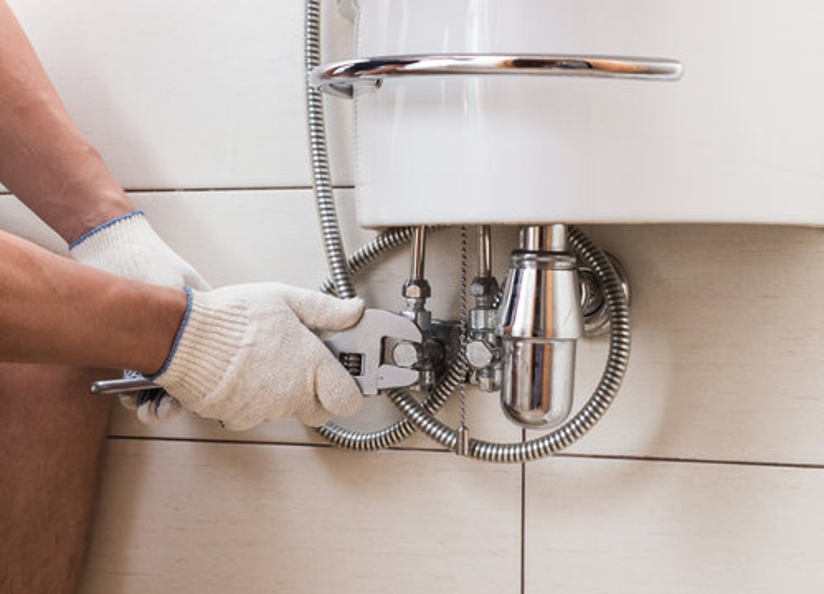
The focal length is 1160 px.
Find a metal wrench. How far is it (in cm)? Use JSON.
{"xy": [339, 345], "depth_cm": 89.4}
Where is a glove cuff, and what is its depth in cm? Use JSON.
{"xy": [203, 347], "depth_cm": 83.4}
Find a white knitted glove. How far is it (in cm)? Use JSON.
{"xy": [144, 266], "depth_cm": 90.0}
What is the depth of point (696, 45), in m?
0.727
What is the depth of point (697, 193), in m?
0.736
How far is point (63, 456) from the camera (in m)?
0.951
